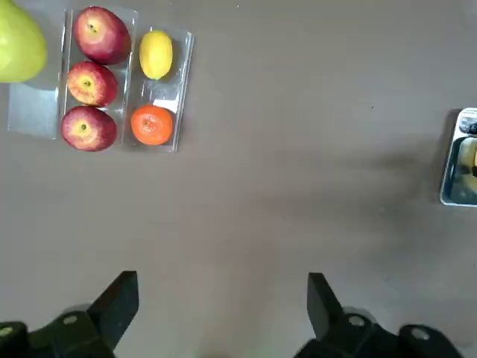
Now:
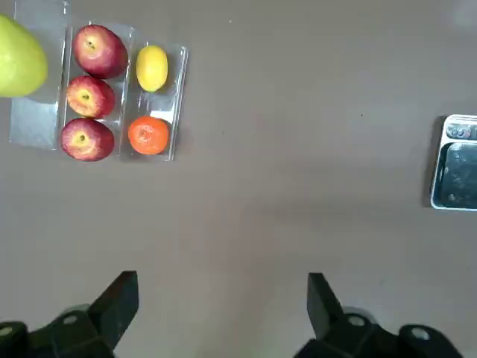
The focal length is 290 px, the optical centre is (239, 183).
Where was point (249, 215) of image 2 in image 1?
[254, 208]
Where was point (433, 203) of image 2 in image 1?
[442, 199]
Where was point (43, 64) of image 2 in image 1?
[42, 48]
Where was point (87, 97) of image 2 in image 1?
[89, 84]
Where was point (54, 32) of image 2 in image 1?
[53, 14]
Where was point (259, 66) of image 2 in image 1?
[267, 54]
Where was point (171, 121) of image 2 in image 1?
[175, 110]
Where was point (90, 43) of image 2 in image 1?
[92, 26]
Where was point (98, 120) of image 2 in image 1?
[99, 108]
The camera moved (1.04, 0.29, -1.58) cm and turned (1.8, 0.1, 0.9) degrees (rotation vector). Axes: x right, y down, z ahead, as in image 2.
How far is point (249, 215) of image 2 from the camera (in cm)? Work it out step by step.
Match in image 1: (254, 208)
Lens distortion: small
With the camera's turn undone = (254, 208) rotated by (-1.8, -0.1, -0.9) degrees = (254, 217)
Shift in x = 254 - 249 = 5 px, too small to triangulate
Estimated depth ~ 64.6 cm
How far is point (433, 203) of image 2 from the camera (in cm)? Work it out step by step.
Match in image 1: (442, 199)
Lens distortion: small
With the camera's turn undone = (442, 199) rotated by (-1.8, -0.1, -0.9) degrees = (442, 205)
Shift in x = 442 - 433 = 9 px, too small to triangulate
Estimated depth ~ 63.2 cm
